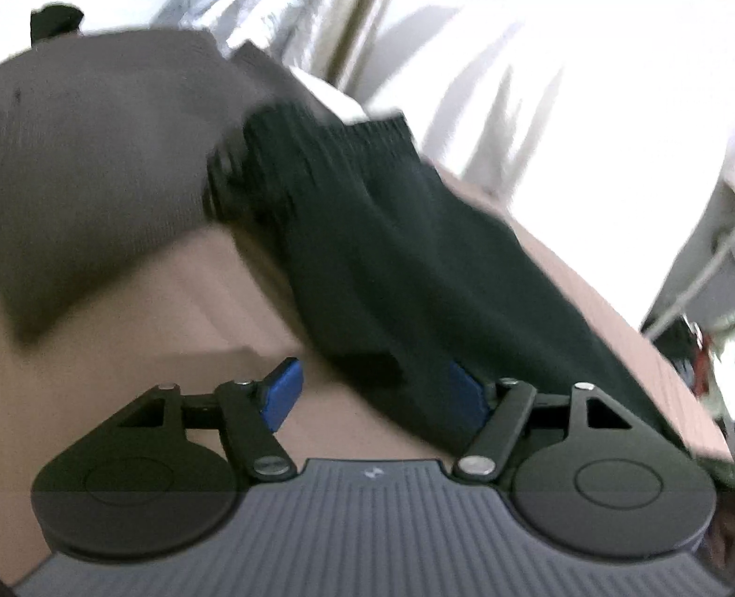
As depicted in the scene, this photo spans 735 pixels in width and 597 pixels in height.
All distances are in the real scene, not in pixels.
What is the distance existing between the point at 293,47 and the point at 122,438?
125.3 centimetres

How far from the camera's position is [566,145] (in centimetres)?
58.5

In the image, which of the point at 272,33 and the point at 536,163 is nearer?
the point at 536,163

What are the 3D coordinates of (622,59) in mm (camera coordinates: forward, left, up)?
(473, -550, 521)

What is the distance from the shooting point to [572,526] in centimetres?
4.3

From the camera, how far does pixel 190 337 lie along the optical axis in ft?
0.516

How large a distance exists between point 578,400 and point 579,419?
0.012m

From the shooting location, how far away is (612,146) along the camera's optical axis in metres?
0.555

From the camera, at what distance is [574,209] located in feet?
2.069

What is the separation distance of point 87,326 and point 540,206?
0.746m

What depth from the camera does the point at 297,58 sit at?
0.964 meters

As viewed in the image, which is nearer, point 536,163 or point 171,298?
point 171,298

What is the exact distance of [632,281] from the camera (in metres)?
0.653

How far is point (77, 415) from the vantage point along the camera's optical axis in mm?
103

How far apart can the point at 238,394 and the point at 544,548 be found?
0.087 meters

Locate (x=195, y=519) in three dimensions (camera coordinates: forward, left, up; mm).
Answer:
(46, 30, -38)

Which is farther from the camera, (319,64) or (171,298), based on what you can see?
(319,64)
